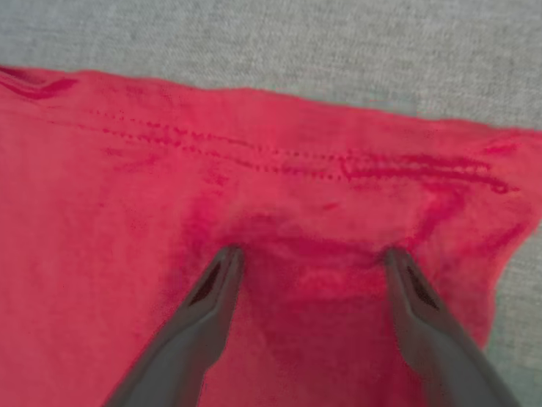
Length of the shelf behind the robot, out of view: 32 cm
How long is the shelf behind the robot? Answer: The shelf behind the robot is 32 cm long.
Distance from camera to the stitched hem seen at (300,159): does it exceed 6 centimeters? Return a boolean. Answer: True
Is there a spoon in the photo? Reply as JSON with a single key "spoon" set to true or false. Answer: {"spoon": false}
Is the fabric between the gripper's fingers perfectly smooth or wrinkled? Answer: The fabric between the fingers is wrinkled.
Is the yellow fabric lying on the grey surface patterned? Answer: The fabric on the grey surface is red, not yellow, and it looks plain.
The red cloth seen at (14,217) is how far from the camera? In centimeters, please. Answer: 12.9 centimeters.
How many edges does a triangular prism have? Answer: Nine edges
